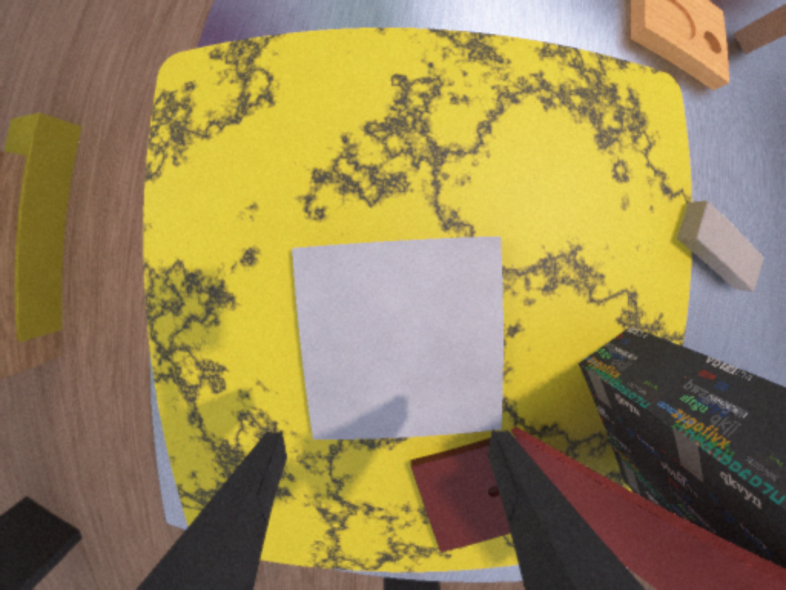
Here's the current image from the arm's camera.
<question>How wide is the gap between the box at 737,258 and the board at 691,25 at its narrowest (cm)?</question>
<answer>approximately 9.9 cm</answer>
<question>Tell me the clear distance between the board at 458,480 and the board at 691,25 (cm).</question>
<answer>approximately 27.2 cm</answer>
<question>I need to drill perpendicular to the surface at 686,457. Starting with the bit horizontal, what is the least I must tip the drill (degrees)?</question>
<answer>approximately 0 deg</answer>
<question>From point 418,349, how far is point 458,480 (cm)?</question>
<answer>approximately 8.6 cm</answer>
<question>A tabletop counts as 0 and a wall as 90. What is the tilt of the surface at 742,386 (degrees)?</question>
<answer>approximately 90 deg</answer>
